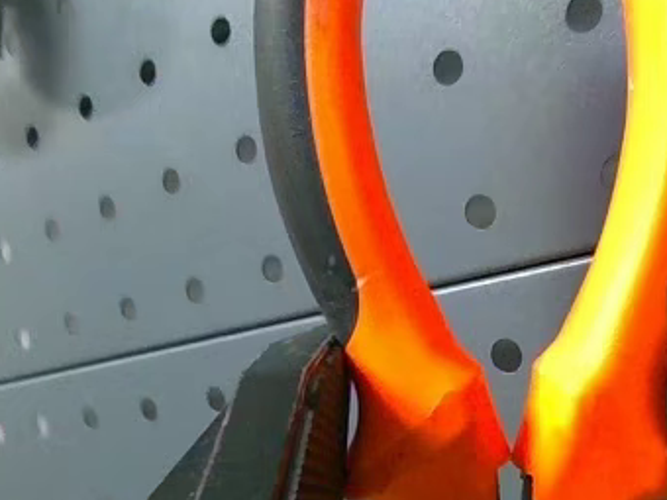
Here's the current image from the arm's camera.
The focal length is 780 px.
Estimate depth: the orange-and-black pliers at pixel (616,297). (in centimetres) Return JSON.

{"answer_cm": 8.0}

Not the pixel distance, the real one: how far is the orange-and-black pliers at pixel (616,297) from the surface at (344,57)? (in centimetres) Return JSON.

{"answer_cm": 3.8}

Can you tell how far the surface at (42,406) is from the camera? (in centimetres) Return JSON.

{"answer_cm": 22.9}

Is the surface at (344,57) further away from the camera than the surface at (102,344)? Return JSON.

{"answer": false}

distance from the surface at (346,99) to the surface at (95,73)? (in centimetres) Return JSON.

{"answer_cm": 13.7}

What margin of depth does the surface at (104,485) have over the surface at (348,361)? (in centimetres) Return JSON.

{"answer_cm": 13.0}

Estimate how far the surface at (348,361) lies from the surface at (102,344) in the physical scene. (in centimetres) Return JSON.

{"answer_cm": 14.0}

Which one is less deep in the scene, the surface at (346,99) or the surface at (95,73)? Return JSON.

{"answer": "surface at (346,99)"}

